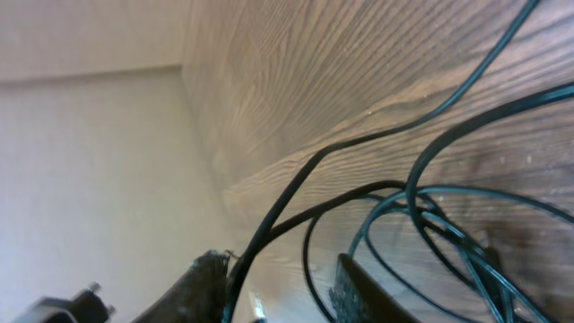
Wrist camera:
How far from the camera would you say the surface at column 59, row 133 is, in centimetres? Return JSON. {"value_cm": 73.3}
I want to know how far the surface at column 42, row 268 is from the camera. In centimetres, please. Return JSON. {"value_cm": 66.2}
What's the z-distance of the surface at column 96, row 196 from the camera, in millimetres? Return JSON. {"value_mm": 736}
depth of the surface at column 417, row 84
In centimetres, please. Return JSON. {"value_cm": 20.1}
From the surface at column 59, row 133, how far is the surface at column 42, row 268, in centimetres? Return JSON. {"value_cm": 32.6}
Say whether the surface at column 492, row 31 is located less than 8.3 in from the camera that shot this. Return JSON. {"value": true}
